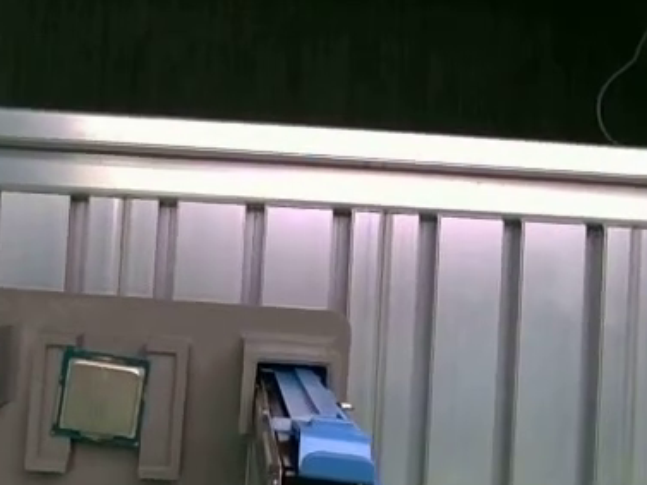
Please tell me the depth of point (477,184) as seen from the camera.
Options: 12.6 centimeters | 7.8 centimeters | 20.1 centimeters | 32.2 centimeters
32.2 centimeters
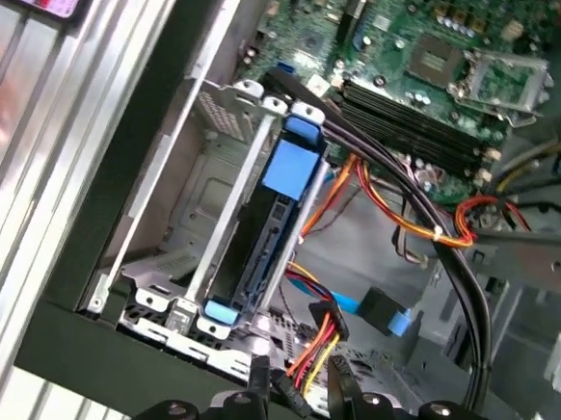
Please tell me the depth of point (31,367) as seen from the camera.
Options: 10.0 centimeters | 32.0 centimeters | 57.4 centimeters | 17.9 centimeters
17.9 centimeters
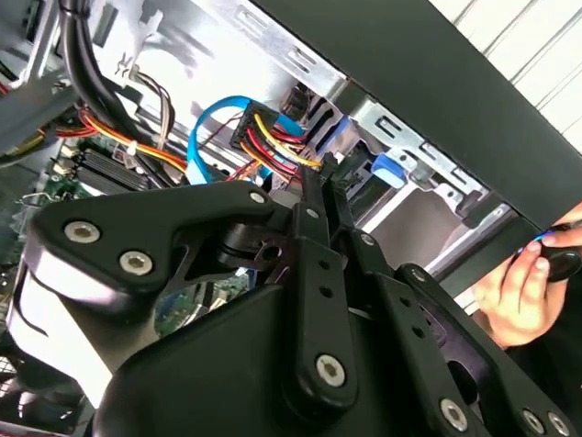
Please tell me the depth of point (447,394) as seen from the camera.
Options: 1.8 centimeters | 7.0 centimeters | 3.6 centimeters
7.0 centimeters
